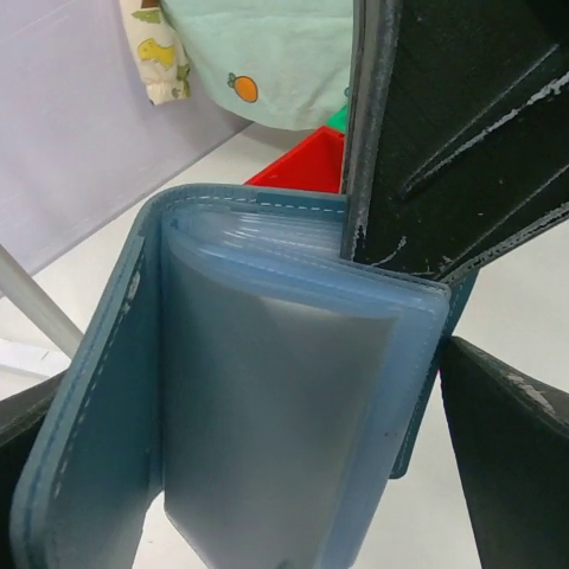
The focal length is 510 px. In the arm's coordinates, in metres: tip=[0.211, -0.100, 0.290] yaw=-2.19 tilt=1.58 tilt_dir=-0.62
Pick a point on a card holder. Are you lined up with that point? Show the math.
Card holder: pixel (236, 400)
Where the gripper would land if lowered straight down: (288, 350)
Gap right in the image ~ -0.005 m
Gap up in the image ~ -0.027 m
Image right, in the arm's axes = (cos(yaw), sin(yaw)) = (cos(-2.19), sin(-2.19)) = (-0.580, -0.814)
Image up, in the arm's axes = (-sin(yaw), cos(yaw)) = (0.814, -0.580)
Move = gap right * image right + gap up * image up = -0.005 * (-0.580, -0.814) + (-0.027) * (0.814, -0.580) = (-0.019, 0.020) m
Target = tip + move = (0.211, -0.100) + (-0.019, 0.020) = (0.192, -0.080) m
Length of the move = sqrt((-0.019)**2 + 0.020**2) = 0.028 m
Lined up (within 0.02 m)? 0.028 >= 0.02, so no
